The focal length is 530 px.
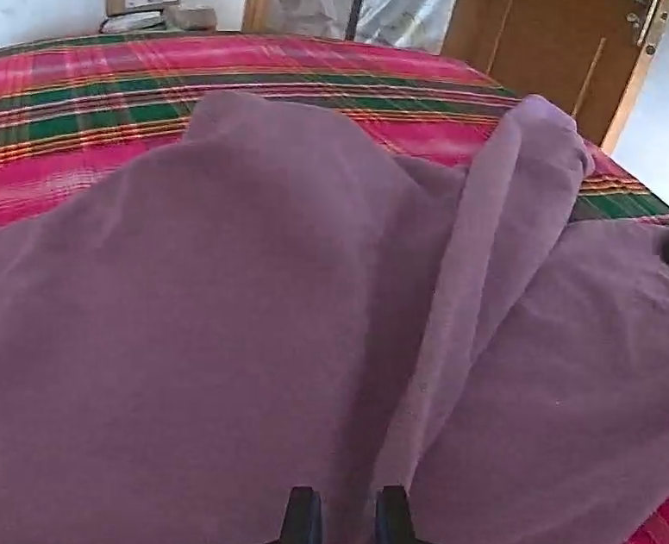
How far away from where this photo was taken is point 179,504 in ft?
0.42

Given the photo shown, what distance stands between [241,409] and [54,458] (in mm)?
59

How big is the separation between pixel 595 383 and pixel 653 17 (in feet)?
3.77

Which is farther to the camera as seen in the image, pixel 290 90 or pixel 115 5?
pixel 115 5

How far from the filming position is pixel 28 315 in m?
0.17

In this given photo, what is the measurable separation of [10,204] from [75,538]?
8.14 inches

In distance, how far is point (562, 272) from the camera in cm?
27.4

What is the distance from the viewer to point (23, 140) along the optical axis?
318mm

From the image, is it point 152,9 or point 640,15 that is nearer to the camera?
point 640,15

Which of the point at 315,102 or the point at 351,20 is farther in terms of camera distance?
the point at 351,20

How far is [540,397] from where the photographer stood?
0.20m

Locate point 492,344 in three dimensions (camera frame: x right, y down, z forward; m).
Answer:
(0.068, 0.030, 0.217)

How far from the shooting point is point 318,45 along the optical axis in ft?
2.15

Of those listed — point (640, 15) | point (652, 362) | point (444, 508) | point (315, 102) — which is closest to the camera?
point (444, 508)

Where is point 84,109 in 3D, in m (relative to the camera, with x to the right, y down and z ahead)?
(-0.194, -0.134, 0.370)

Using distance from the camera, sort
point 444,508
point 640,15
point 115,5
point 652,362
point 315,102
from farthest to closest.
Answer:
point 115,5 → point 640,15 → point 315,102 → point 652,362 → point 444,508

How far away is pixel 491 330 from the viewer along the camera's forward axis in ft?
0.72

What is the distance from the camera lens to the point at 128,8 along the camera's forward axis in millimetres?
1187

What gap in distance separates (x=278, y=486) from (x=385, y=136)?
321mm

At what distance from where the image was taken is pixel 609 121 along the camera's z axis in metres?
1.12

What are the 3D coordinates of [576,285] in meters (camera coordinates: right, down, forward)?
(0.131, 0.004, 0.267)

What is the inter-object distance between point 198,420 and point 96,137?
0.26 meters

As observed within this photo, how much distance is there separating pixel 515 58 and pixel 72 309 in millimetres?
1687
